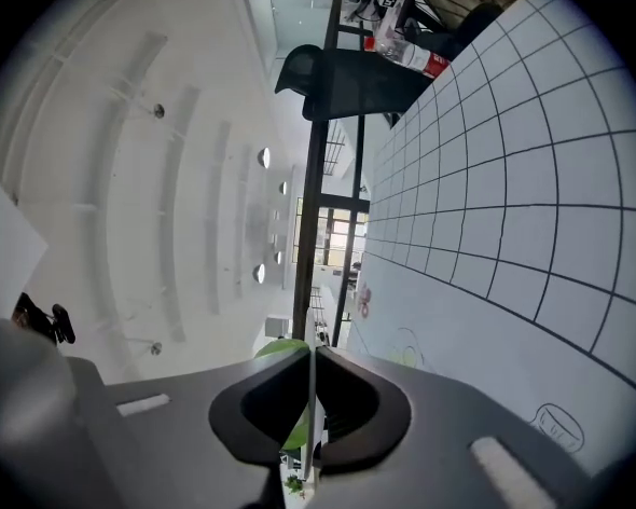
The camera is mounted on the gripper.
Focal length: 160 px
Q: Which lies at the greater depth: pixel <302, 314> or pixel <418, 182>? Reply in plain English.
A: The farther one is pixel <302, 314>.
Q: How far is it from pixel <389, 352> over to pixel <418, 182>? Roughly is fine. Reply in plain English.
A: Somewhere around 412 mm.
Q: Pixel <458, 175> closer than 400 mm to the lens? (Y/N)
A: Y
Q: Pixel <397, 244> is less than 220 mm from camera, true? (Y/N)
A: N
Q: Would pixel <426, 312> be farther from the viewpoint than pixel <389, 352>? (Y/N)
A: N
